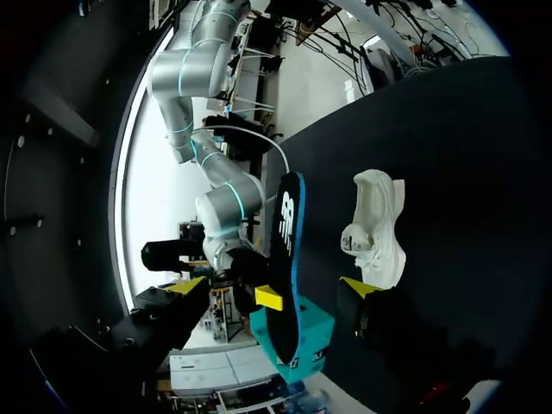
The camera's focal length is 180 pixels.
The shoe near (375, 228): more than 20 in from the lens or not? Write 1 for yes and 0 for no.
0
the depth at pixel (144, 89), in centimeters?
209.4 cm
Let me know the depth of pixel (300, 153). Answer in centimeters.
72.4 cm
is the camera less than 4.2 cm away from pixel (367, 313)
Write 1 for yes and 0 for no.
0
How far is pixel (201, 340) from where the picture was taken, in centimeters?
267.2 cm
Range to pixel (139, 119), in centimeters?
236.7 cm
